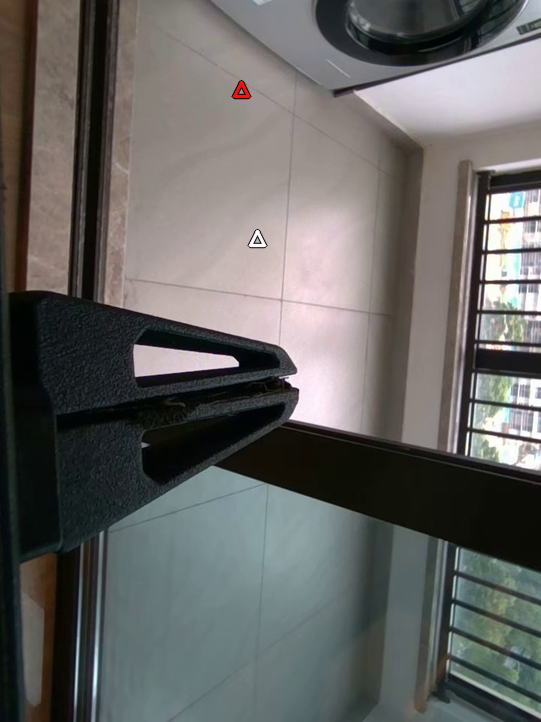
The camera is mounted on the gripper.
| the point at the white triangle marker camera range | 1.35 metres. |
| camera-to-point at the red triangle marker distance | 1.27 metres. |
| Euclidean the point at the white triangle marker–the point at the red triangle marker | 0.39 metres. |
